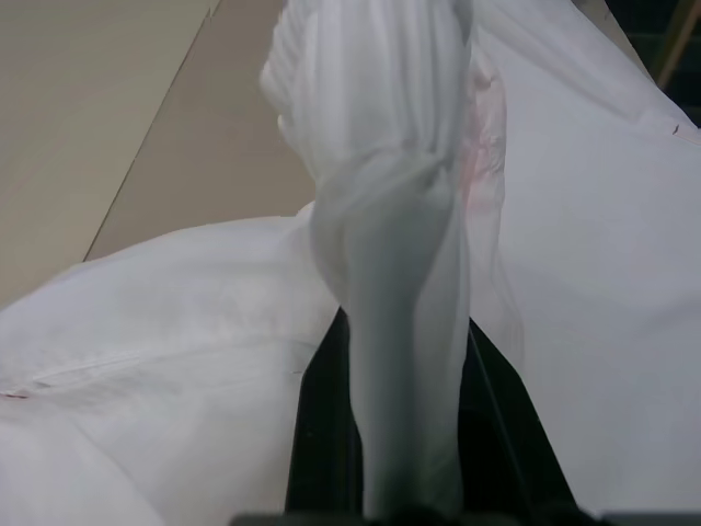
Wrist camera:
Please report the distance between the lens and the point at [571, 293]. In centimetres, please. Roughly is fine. 20 cm.
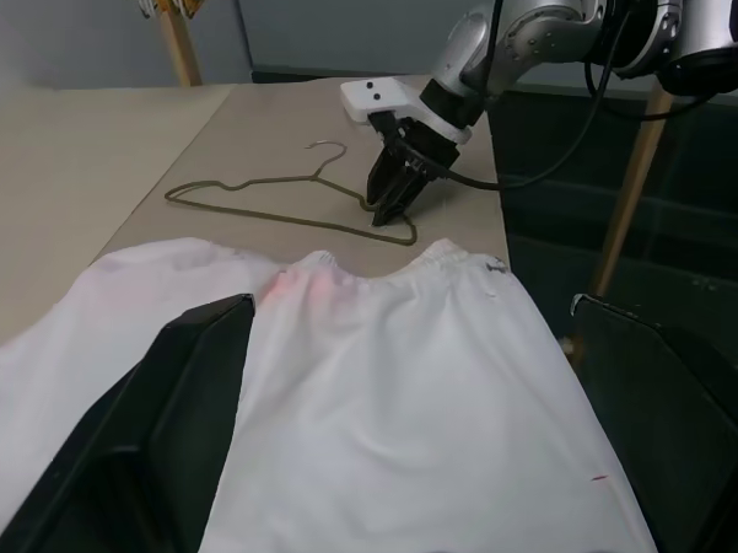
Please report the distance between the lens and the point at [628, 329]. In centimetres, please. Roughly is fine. 9 cm.
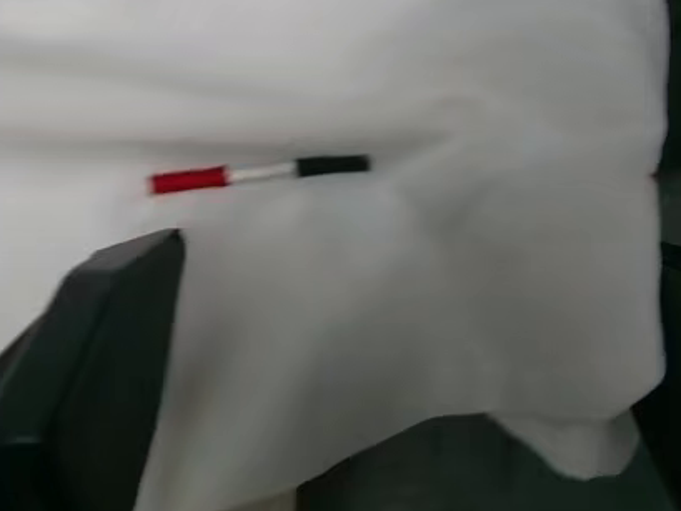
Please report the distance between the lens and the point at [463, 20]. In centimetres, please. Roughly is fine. 10 cm.
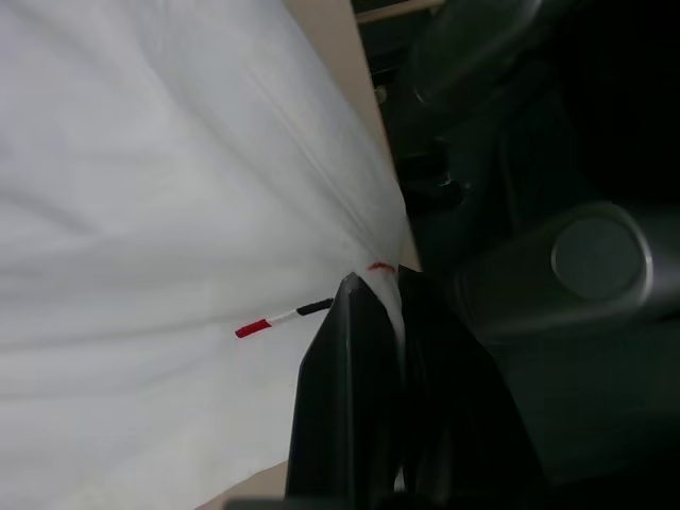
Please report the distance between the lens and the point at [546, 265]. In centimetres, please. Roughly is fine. 30 cm.
